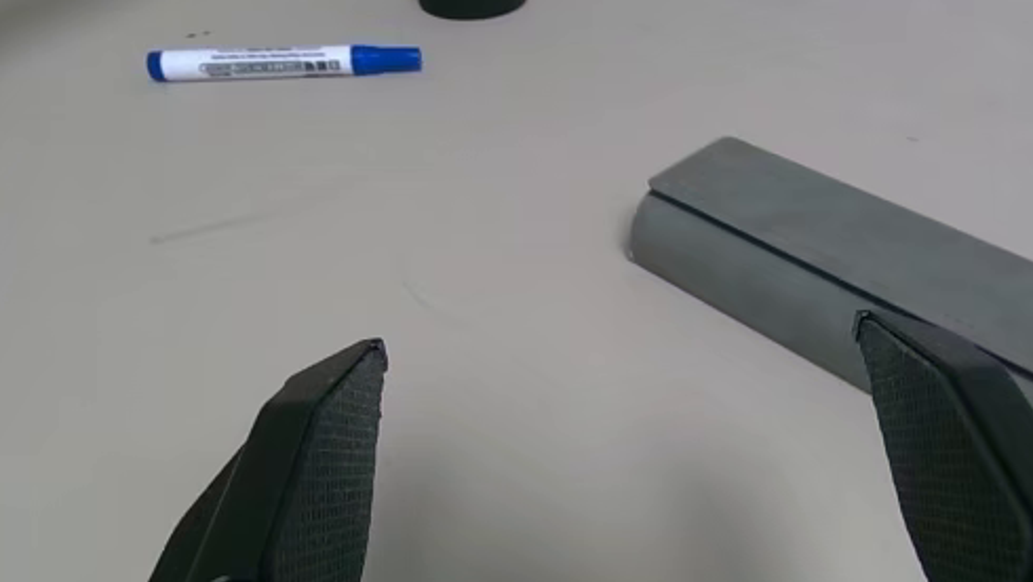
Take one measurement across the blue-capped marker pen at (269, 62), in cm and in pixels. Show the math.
True span ≈ 11.8 cm
Opposite edges: (146, 66), (420, 59)
Apparent span = sqrt((420 - 146)^2 + (66 - 59)^2) = 274 px
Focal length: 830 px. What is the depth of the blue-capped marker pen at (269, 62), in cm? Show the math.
Depth = focal length * true span / apparent span = 830 * 11.8 / 274 = 35.7 cm
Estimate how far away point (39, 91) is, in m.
0.360
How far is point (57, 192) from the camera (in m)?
0.300
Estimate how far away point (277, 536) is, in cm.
8.4
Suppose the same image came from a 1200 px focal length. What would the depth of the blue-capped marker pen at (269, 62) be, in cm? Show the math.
Depth = focal length * true span / apparent span = 1200 * 11.8 / 274 = 51.7 cm
